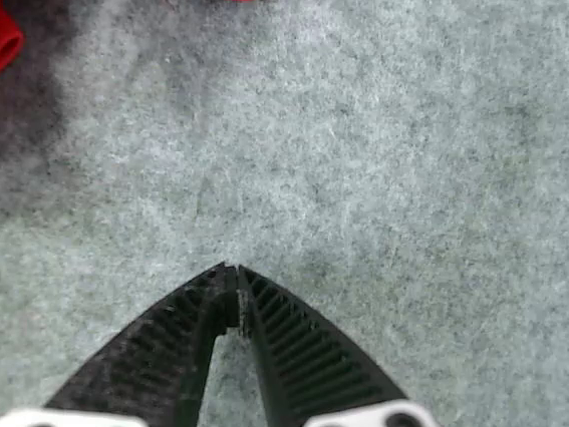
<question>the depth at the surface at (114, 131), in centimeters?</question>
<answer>14.0 centimeters</answer>
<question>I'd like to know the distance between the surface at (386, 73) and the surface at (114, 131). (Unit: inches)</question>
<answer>3.5 inches</answer>
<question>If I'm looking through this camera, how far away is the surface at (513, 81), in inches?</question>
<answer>6.1 inches</answer>
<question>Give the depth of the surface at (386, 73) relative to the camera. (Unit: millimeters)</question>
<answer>151 millimeters</answer>
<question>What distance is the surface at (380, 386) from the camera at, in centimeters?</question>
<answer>8.4 centimeters</answer>
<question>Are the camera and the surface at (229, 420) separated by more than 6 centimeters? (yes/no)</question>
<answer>yes</answer>
